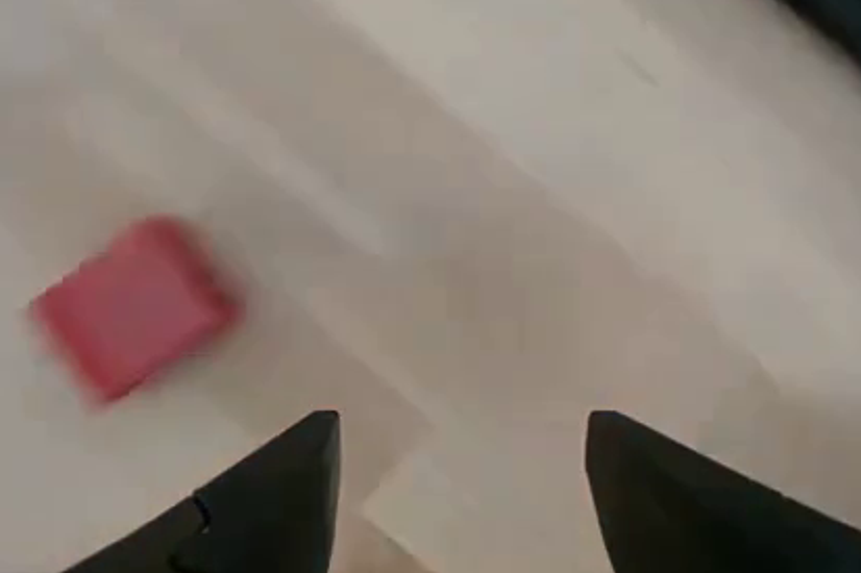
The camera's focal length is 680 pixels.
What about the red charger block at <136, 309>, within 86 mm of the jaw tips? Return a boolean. False
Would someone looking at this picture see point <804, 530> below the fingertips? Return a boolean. True
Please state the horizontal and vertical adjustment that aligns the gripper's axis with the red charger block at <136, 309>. Left: 107 mm, then down: 23 mm
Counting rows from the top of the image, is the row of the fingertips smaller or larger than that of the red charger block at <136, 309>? Larger
